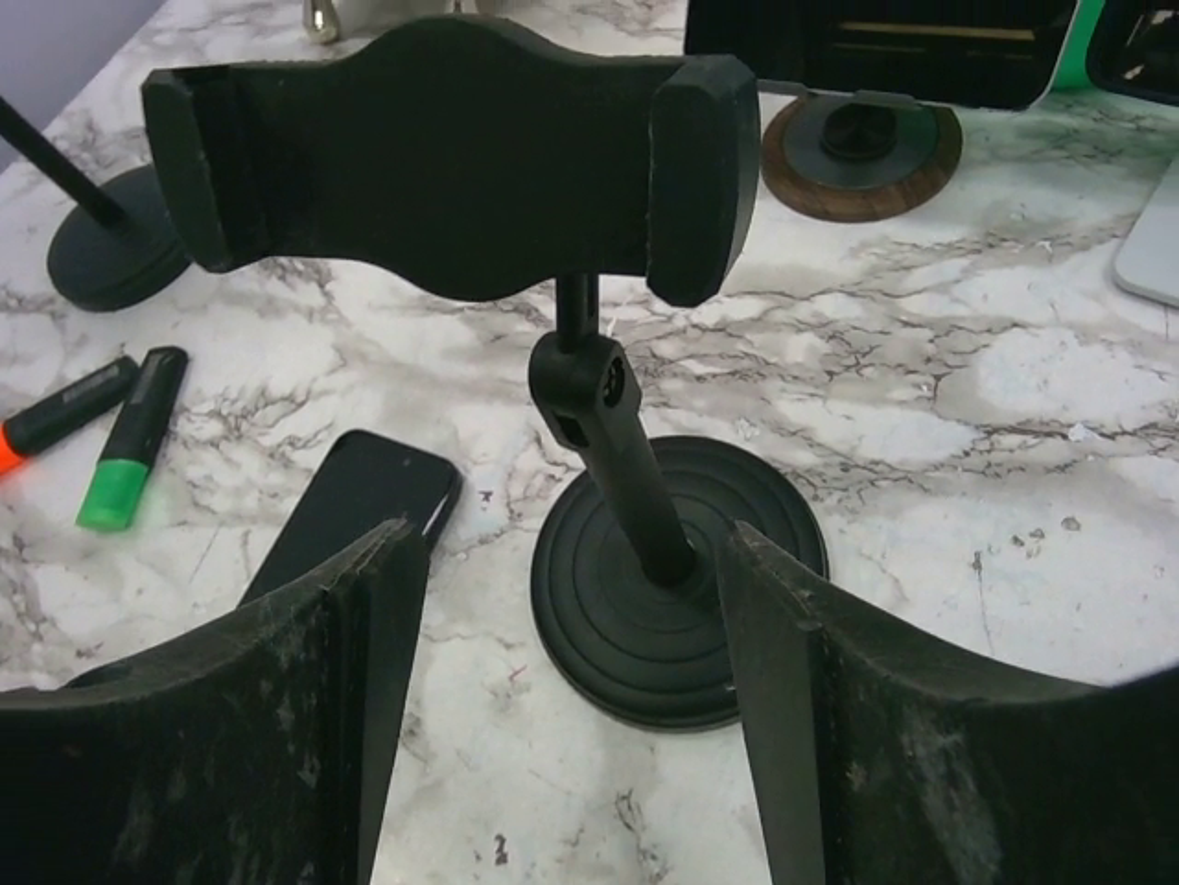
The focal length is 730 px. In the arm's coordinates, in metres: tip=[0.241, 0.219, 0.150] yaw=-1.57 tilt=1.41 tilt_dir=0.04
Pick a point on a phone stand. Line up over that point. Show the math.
Phone stand: pixel (616, 165)
Spot straight below the gripper: (661, 674)
Offset right in the image ~ 0.028 m, ignoring height (the point only appears left of the landing spot because of the viewpoint)
Offset up in the image ~ 0.015 m
Image right, in the arm's axes = (cos(yaw), sin(yaw)) = (cos(-1.57), sin(-1.57)) = (0.001, -1.000)
Image up, in the arm's axes = (-sin(yaw), cos(yaw)) = (1.000, 0.001)
Move = offset right * image right + offset up * image up = 0.028 * (0.001, -1.000) + 0.015 * (1.000, 0.001) = (0.015, -0.028) m
Target = tip + move = (0.241, 0.219) + (0.015, -0.028) = (0.256, 0.191) m
Length of the move = sqrt(0.015**2 + (-0.028)**2) = 0.032 m
Lined up before the move (within 0.02 m)? 0.032 >= 0.02, so no
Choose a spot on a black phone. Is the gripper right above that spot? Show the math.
Black phone: pixel (371, 480)
Spot straight below the gripper: (661, 674)
Offset right in the image ~ -0.126 m
Offset up in the image ~ 0.094 m
Image right, in the arm's axes = (cos(yaw), sin(yaw)) = (cos(-1.57), sin(-1.57)) = (0.001, -1.000)
Image up, in the arm's axes = (-sin(yaw), cos(yaw)) = (1.000, 0.001)
Move = offset right * image right + offset up * image up = -0.126 * (0.001, -1.000) + 0.094 * (1.000, 0.001) = (0.094, 0.126) m
Target = tip + move = (0.241, 0.219) + (0.094, 0.126) = (0.335, 0.345) m
Length of the move = sqrt(0.094**2 + 0.126**2) = 0.157 m
Lined up (within 0.02 m)? 0.157 >= 0.02, so no
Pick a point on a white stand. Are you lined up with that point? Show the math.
White stand: pixel (1148, 259)
Spot straight below the gripper: (661, 674)
Offset right in the image ~ 0.206 m
Offset up in the image ~ 0.148 m
Image right, in the arm's axes = (cos(yaw), sin(yaw)) = (cos(-1.57), sin(-1.57)) = (0.001, -1.000)
Image up, in the arm's axes = (-sin(yaw), cos(yaw)) = (1.000, 0.001)
Move = offset right * image right + offset up * image up = 0.206 * (0.001, -1.000) + 0.148 * (1.000, 0.001) = (0.148, -0.206) m
Target = tip + move = (0.241, 0.219) + (0.148, -0.206) = (0.389, 0.013) m
Length of the move = sqrt(0.148**2 + (-0.206)**2) = 0.254 m
Lined up (within 0.02 m)? 0.254 >= 0.02, so no
